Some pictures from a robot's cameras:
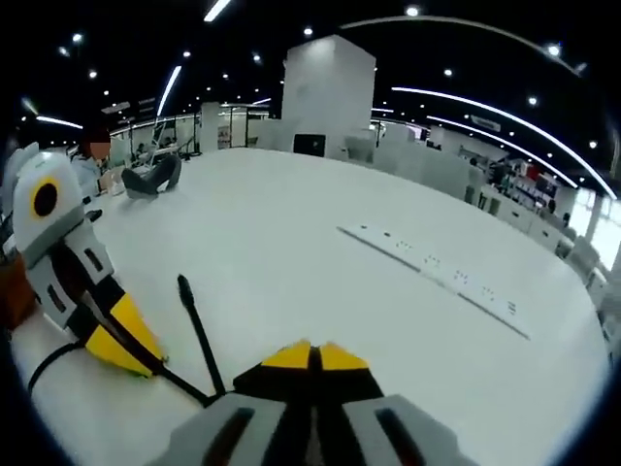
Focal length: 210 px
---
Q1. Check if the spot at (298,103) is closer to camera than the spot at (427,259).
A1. no

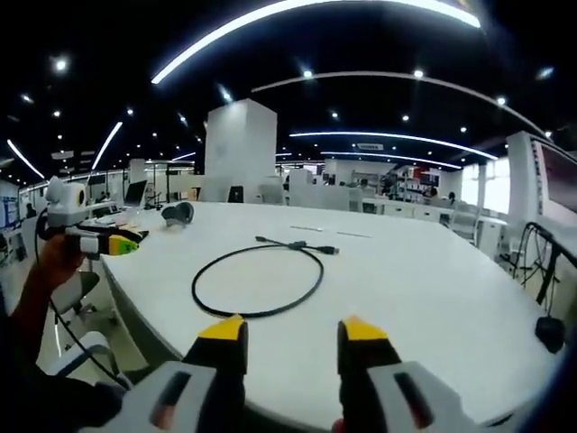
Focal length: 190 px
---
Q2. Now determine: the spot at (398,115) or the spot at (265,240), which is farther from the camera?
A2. the spot at (398,115)

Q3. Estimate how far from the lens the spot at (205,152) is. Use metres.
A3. about 3.392 m

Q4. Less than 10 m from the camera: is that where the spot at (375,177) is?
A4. yes

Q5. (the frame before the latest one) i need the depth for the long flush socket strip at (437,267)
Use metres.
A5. about 0.219 m

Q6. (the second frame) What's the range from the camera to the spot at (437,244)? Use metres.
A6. about 0.511 m

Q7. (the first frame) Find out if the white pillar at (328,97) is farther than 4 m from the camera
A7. no

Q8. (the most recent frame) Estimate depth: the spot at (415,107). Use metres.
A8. about 2.709 m

